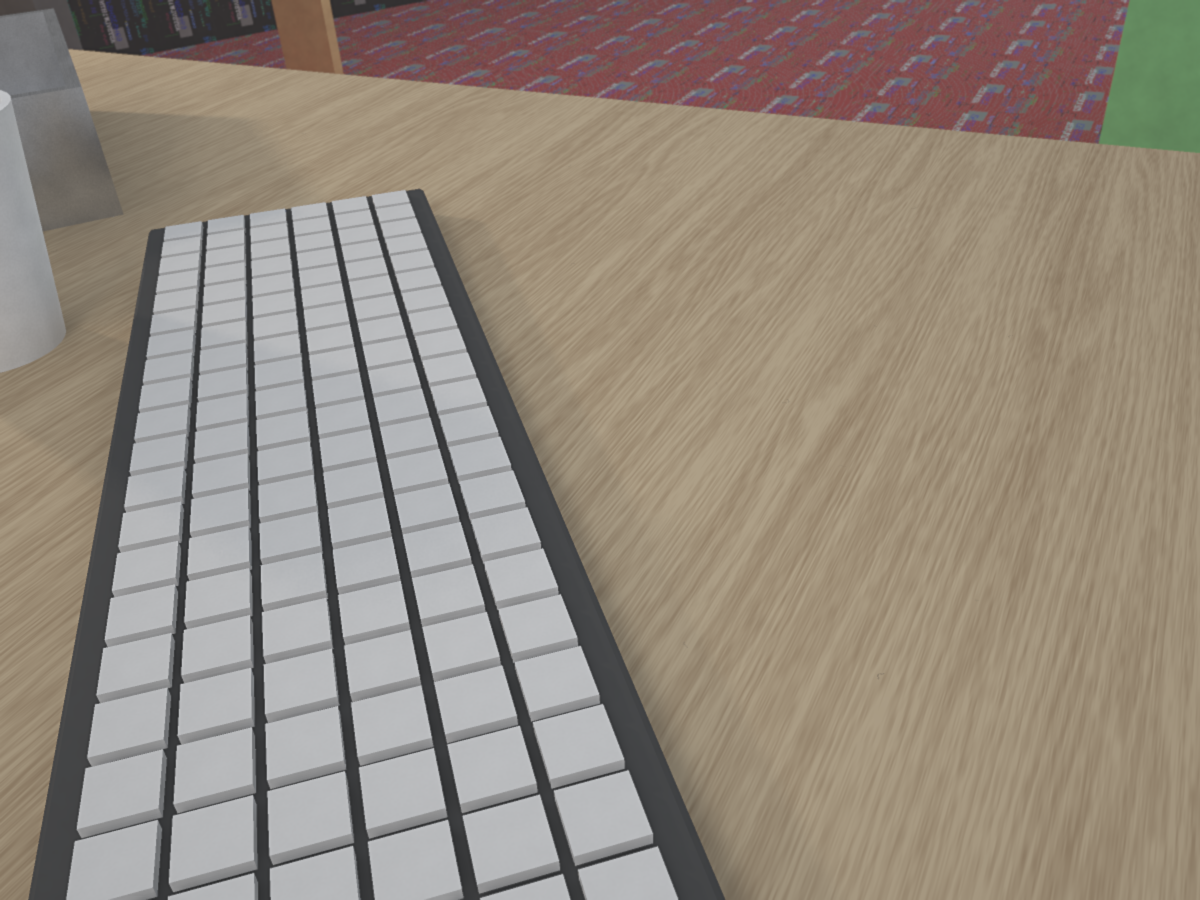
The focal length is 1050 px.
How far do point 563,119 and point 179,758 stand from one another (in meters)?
0.50

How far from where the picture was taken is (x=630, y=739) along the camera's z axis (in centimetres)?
22.9

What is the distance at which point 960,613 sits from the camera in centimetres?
27.5

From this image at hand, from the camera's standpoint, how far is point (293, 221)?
0.48 m

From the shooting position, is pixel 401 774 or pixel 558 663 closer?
pixel 401 774

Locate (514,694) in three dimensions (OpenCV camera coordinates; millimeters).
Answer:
(-20, 56, 242)

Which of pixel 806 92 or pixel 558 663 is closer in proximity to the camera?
pixel 558 663

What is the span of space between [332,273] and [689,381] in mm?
159

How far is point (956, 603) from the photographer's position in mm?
278

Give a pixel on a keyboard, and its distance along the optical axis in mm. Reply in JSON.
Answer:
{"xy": [341, 603], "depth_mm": 266}

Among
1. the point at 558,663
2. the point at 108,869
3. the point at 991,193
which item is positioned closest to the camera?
the point at 108,869

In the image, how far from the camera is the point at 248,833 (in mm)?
211

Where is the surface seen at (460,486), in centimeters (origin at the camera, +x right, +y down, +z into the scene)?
(-4.1, 1.1, 30.7)

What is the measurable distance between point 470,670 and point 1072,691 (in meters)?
0.14

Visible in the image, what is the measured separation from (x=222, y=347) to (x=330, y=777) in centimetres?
21.1

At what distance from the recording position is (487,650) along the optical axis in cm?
25.0

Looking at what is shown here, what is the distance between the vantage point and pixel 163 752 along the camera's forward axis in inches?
9.07

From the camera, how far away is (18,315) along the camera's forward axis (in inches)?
16.04
